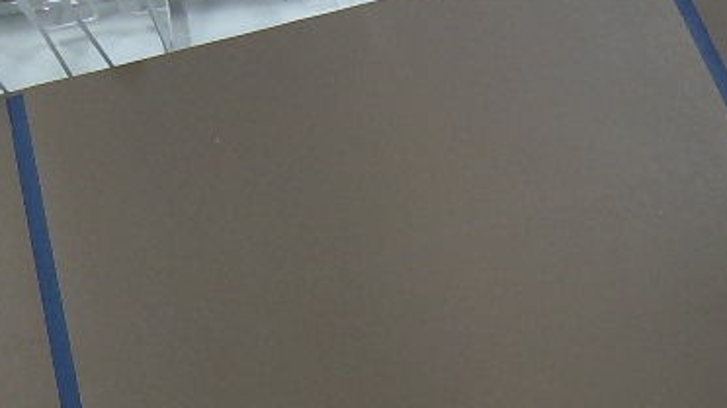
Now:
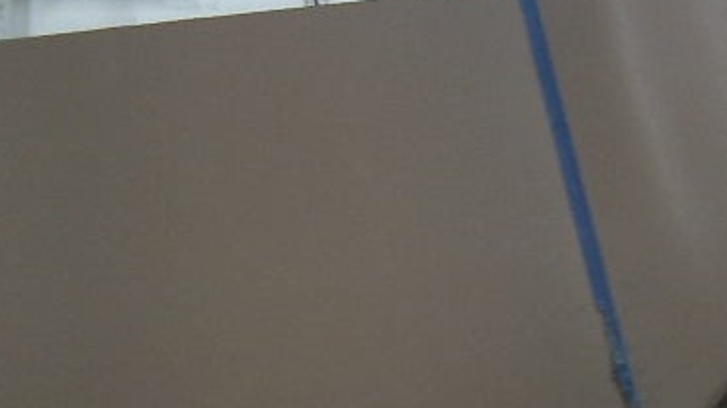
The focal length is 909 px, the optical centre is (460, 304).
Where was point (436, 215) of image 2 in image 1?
[620, 144]
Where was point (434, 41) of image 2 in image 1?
out of view
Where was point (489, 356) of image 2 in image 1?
[693, 259]
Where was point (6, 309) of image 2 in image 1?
[263, 273]
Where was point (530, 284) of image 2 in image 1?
[715, 192]
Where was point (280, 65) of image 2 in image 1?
[454, 32]
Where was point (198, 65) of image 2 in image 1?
[382, 41]
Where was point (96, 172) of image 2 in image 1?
[314, 146]
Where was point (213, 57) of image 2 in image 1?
[394, 33]
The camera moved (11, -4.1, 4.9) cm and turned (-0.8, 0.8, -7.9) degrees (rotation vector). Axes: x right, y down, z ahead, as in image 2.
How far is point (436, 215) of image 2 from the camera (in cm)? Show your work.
Same point in image 1: (620, 144)
Lens distortion: small
Corrected for the turn = (620, 144) rotated by (0.8, -0.8, 7.9) degrees = (629, 154)
Parallax in x = 629 - 436 = 193 px
Pixels from centre = 629 - 460 = 169 px
Depth = (focal length × move right - pixels from centre × move ahead) / parallax = (909 × 11 - 169 × 4.9) / 193 = (9999 - 828.1) / 193 = 9170.9 / 193 = 47.5 cm
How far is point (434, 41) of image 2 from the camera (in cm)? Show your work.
Same point in image 1: out of view, so can't triangulate
Depth by eye ≈ 51.1 cm
